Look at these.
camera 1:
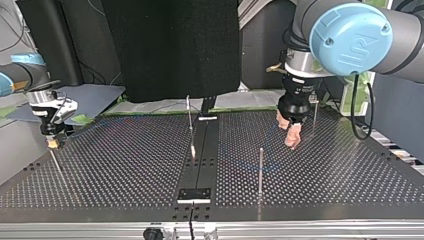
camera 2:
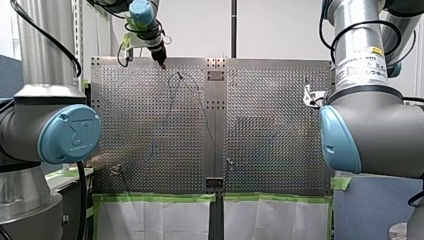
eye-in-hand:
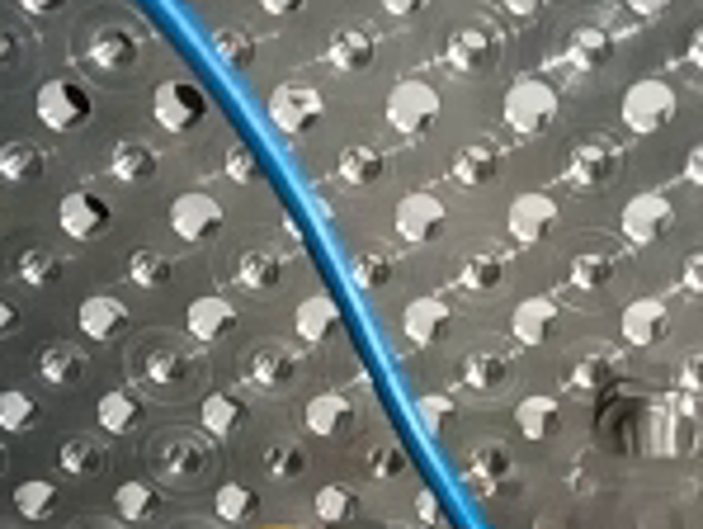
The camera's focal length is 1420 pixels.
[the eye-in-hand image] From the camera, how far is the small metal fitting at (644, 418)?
The small metal fitting at (644, 418) is at a depth of 27.4 cm.
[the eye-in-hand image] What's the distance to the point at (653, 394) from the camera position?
The range from the camera to the point at (653, 394) is 27.6 cm.
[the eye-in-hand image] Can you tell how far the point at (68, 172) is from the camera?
The distance between the lens and the point at (68, 172) is 28.5 cm.
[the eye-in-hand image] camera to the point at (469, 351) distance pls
The camera depth at the point at (469, 351) is 28.5 cm.
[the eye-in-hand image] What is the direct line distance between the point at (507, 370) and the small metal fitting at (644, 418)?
The distance of the point at (507, 370) from the small metal fitting at (644, 418) is about 3.0 cm.
